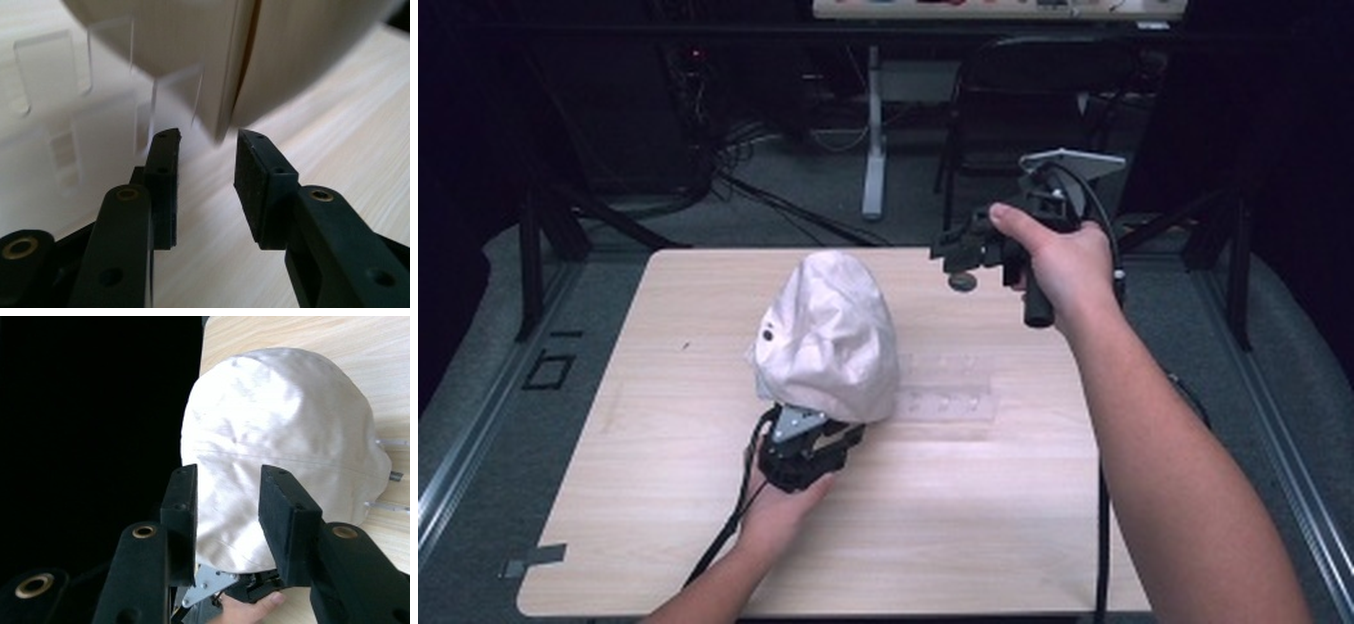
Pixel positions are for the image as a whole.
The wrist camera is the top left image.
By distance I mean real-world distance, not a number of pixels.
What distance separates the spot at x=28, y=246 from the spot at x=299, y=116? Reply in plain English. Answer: Going straight from the spot at x=28, y=246 to the spot at x=299, y=116 covers 21.9 cm.
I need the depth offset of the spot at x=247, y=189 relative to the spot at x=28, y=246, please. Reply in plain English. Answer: The spot at x=247, y=189 sits deeper in the scene than the spot at x=28, y=246, by 4.1 cm.
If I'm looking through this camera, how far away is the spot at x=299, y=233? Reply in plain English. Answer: The range from the camera to the spot at x=299, y=233 is 7.9 cm.
